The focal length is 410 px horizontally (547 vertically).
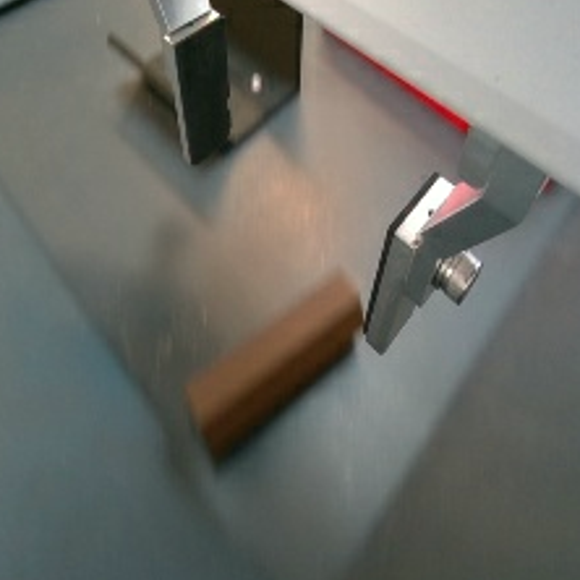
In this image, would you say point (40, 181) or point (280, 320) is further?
point (40, 181)

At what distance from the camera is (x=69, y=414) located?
0.584 feet

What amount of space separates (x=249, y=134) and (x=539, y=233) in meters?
0.217

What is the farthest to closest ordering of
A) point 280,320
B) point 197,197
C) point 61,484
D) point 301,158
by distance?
point 301,158
point 197,197
point 280,320
point 61,484

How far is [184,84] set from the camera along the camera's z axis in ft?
0.495

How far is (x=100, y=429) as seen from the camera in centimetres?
18.2

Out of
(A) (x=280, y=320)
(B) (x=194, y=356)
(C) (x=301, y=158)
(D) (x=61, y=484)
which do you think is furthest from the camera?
(C) (x=301, y=158)

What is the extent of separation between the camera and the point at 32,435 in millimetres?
160

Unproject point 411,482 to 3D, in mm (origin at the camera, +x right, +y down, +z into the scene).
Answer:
(58, 69, 196)

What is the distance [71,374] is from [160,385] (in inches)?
1.91

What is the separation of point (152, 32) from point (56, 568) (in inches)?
14.71

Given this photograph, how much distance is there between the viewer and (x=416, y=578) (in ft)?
0.520

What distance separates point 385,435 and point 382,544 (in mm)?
49

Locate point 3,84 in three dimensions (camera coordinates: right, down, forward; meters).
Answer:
(-0.258, -0.139, 0.353)

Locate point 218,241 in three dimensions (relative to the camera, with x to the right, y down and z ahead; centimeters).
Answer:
(-4.9, -2.5, 27.7)

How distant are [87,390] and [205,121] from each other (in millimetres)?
114

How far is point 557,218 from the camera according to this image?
29.5 centimetres

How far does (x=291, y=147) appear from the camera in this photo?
1.057 feet

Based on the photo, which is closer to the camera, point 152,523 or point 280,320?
point 152,523

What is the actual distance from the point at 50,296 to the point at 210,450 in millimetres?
118

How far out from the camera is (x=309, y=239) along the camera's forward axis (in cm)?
28.0

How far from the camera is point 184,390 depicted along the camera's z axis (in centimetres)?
22.7

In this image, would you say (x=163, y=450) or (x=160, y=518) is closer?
(x=160, y=518)
